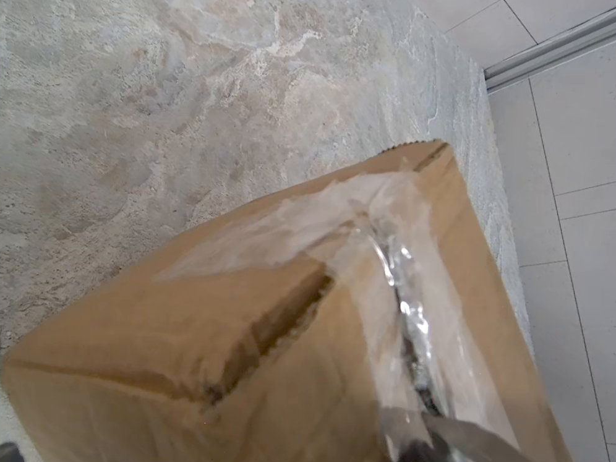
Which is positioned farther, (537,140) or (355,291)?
(537,140)

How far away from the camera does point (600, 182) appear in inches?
28.94

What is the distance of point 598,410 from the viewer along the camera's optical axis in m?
0.689

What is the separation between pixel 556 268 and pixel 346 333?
0.750 meters

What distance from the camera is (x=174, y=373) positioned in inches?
2.87

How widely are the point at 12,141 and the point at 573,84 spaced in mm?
831

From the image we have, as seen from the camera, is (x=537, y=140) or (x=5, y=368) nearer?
(x=5, y=368)

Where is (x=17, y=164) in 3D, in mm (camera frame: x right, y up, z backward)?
(-144, 31, -179)

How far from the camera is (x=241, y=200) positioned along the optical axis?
294 millimetres

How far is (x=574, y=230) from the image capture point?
74.2 centimetres

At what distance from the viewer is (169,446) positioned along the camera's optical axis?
7.5 cm

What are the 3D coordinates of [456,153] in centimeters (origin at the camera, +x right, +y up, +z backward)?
(19.0, 9.8, -62.6)

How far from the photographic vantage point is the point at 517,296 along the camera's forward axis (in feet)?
2.263

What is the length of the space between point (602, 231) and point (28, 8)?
779mm

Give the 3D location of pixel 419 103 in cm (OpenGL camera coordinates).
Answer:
(13.1, 14.9, -56.9)

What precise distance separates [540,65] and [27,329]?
858 mm

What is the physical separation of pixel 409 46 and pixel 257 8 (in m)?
0.287

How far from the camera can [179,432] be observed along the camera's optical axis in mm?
71

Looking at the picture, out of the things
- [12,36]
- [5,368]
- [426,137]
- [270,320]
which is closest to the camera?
[270,320]

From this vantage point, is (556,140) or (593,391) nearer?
(593,391)

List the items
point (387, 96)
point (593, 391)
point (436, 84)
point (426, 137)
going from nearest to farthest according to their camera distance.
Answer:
point (387, 96) → point (426, 137) → point (436, 84) → point (593, 391)

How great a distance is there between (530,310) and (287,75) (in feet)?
1.908

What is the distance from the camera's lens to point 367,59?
0.488 meters
